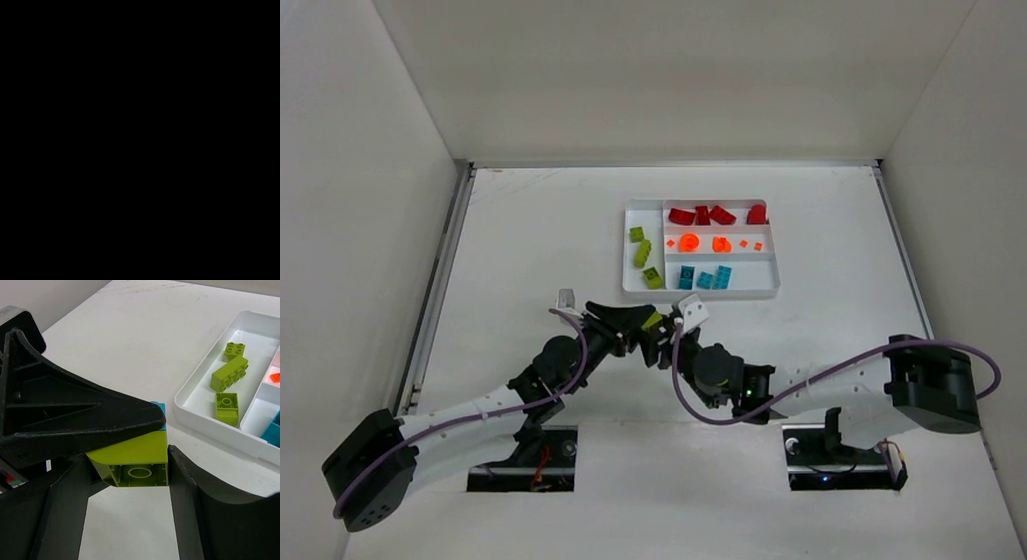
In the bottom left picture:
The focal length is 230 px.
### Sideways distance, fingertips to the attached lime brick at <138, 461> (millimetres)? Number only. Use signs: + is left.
-5

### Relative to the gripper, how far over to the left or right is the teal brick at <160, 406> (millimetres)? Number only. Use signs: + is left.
-18

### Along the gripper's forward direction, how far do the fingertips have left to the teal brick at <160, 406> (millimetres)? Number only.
11

